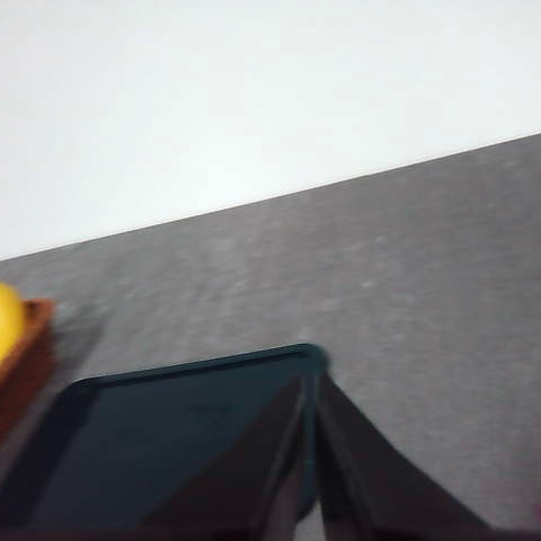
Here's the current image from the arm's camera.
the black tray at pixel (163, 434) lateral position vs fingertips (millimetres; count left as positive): 115
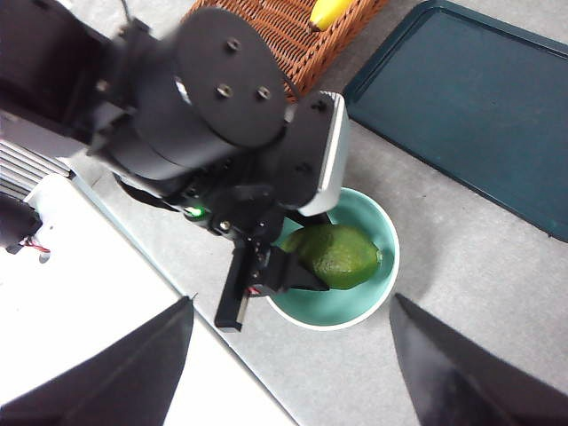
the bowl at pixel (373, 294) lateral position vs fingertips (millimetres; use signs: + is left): -66
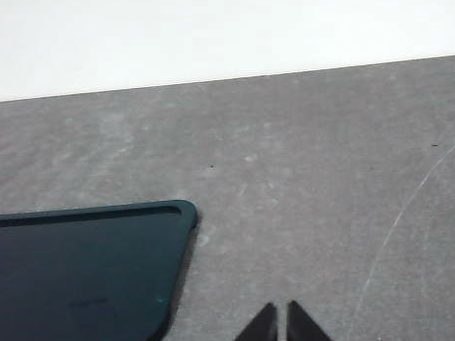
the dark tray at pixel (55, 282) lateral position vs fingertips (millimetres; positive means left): 161
